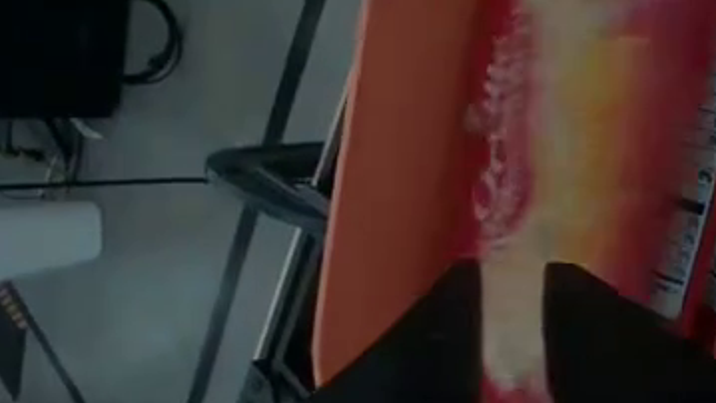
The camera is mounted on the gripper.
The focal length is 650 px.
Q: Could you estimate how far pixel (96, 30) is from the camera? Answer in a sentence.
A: The depth of pixel (96, 30) is 2.02 m.
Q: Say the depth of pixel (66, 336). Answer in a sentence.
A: From where the picture was taken, pixel (66, 336) is about 2.70 m away.
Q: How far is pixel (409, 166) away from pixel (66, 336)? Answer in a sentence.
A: Going straight from pixel (409, 166) to pixel (66, 336) covers 2.82 m.
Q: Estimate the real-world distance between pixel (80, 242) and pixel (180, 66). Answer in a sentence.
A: The distance separating pixel (80, 242) and pixel (180, 66) is roughly 0.79 m.
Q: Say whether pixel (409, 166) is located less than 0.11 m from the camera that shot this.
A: Nope.
